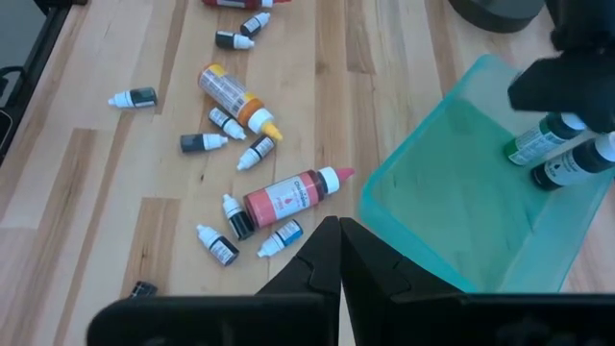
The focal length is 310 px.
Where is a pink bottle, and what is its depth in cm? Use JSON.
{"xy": [279, 201], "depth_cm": 30.1}
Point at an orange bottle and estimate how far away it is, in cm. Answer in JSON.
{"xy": [218, 83], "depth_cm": 34.4}
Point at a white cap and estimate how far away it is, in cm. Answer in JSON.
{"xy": [328, 172], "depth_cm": 32.5}
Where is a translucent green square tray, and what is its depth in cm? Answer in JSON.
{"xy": [455, 207], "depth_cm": 36.1}
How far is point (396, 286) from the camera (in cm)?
6.0
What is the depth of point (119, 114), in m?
0.350
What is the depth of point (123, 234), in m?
0.303
